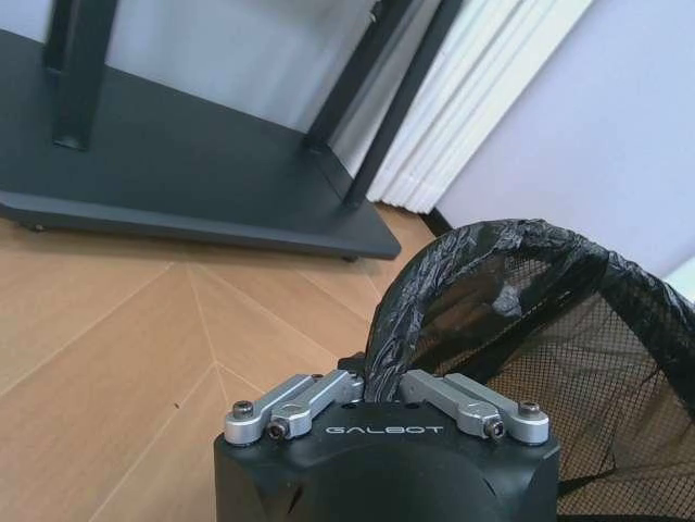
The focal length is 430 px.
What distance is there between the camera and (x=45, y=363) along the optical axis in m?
0.443

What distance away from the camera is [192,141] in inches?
29.79

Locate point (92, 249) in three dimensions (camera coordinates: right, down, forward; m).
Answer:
(-0.350, -0.022, 0.581)

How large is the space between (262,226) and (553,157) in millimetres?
815

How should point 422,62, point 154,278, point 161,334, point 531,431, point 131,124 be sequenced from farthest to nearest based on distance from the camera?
1. point 422,62
2. point 131,124
3. point 154,278
4. point 161,334
5. point 531,431

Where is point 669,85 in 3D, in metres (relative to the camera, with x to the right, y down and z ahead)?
(0.701, -0.394, 0.926)

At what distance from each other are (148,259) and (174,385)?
211 mm

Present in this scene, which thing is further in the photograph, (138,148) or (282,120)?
(282,120)

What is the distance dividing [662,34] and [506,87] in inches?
13.13

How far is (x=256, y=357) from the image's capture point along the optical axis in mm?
605

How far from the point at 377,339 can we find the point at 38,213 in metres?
0.467

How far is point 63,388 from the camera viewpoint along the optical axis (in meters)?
0.435

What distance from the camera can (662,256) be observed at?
0.913 metres

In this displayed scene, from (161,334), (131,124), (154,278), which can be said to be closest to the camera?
(161,334)

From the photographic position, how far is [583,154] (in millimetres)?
1047

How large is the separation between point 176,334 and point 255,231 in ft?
0.670

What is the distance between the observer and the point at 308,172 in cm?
94.1

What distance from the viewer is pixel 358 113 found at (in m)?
1.062

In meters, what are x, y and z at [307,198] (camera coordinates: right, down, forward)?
(-0.081, -0.134, 0.850)

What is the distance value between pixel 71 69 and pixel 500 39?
88.3cm

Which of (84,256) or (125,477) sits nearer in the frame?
(125,477)

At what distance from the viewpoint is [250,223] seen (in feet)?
2.230

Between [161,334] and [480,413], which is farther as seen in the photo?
[161,334]
